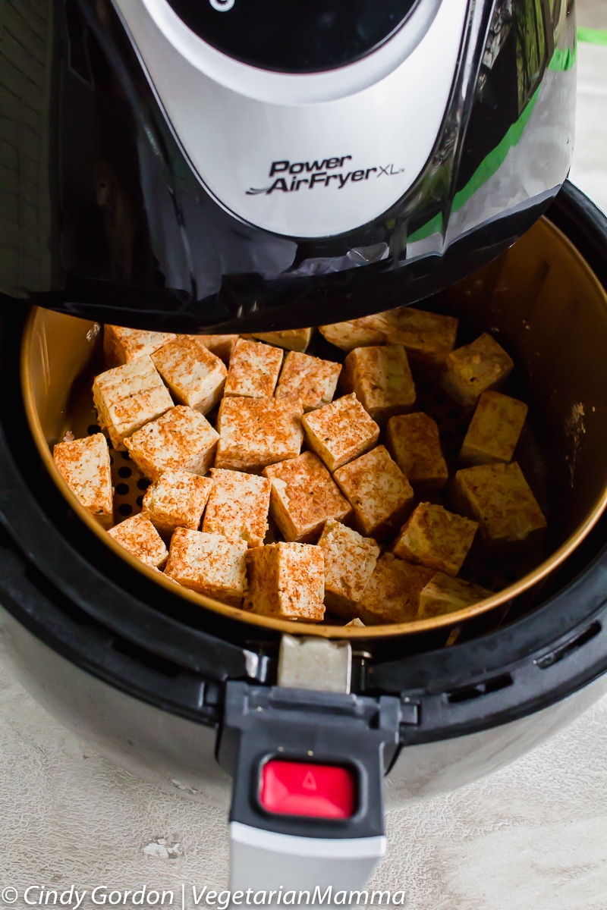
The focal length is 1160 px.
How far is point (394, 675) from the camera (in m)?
0.305
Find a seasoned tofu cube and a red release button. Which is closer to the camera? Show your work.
Seasoned tofu cube: at (346, 566), depth ≈ 41.7 cm
Red release button: at (306, 790), depth ≈ 28.2 cm
Comparison: 28.2 < 41.7
Answer: red release button
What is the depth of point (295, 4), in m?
0.271
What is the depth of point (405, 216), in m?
0.299
